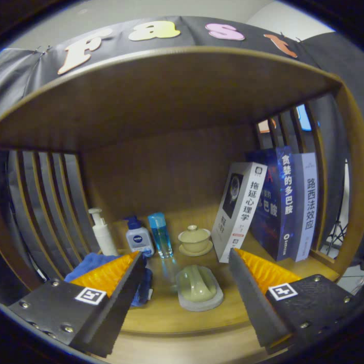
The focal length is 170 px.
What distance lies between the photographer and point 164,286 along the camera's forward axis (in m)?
0.277

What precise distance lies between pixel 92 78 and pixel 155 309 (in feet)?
1.261

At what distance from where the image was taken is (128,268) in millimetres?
105

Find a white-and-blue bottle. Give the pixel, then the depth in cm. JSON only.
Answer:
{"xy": [139, 237], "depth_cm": 39.4}

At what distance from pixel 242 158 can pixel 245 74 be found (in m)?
0.336

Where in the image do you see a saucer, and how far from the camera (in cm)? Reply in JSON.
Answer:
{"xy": [199, 253], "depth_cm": 37.2}

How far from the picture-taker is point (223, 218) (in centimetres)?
39.8

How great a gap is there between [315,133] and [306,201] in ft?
0.461

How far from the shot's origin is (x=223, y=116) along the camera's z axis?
0.346 metres

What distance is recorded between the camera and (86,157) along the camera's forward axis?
0.441 meters

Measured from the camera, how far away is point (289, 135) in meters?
0.297

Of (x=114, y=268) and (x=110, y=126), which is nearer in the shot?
(x=114, y=268)

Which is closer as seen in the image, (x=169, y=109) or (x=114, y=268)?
(x=114, y=268)

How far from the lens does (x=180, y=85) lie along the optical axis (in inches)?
7.19

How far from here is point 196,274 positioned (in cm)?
23.9

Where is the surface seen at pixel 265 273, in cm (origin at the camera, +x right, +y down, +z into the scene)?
(5.6, 7.1, 8.7)

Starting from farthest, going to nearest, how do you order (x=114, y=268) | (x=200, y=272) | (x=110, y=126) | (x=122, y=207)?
(x=122, y=207)
(x=110, y=126)
(x=200, y=272)
(x=114, y=268)

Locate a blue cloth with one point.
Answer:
[95, 264]

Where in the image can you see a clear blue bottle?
(161,234)

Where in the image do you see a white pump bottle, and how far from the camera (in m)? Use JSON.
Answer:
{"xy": [103, 232], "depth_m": 0.378}

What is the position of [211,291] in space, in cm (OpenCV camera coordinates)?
(4.6, 19.7, 21.0)

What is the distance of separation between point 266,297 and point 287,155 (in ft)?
0.874
